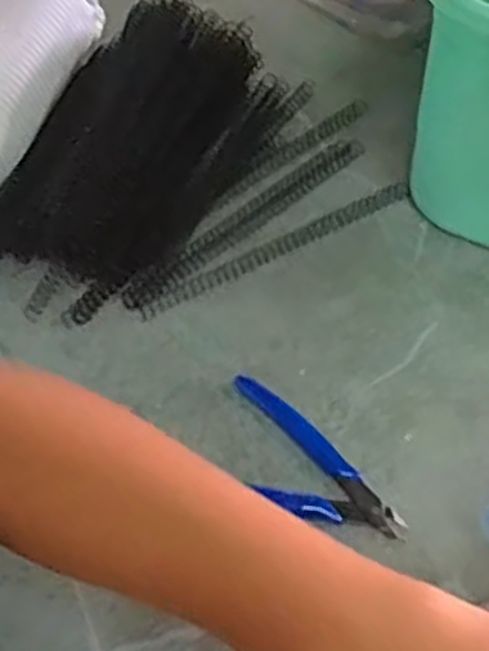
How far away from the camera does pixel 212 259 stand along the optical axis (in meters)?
0.582

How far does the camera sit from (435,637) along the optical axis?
245 millimetres

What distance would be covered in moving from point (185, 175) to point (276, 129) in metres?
0.100

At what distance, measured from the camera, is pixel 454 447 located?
508 mm

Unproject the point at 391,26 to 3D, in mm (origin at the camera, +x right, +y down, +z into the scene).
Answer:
(121, -247, 697)

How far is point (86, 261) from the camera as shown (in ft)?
1.877

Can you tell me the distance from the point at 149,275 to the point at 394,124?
227 millimetres

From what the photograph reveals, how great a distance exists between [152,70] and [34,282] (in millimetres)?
171

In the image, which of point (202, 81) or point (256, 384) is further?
point (202, 81)

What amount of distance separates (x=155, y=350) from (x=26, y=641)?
0.187 meters

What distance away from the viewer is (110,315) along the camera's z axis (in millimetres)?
561

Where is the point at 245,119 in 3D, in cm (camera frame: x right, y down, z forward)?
(0.1, -15.7, 64.0)

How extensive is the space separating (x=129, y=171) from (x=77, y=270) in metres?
0.076

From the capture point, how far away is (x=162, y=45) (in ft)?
1.975

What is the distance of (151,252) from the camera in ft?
1.911

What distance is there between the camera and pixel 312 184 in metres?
0.621

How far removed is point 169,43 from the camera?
603 mm

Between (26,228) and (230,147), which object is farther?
(230,147)

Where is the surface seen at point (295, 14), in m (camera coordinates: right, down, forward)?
(0.045, -0.273, 0.736)

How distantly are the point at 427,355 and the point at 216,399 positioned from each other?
134 millimetres
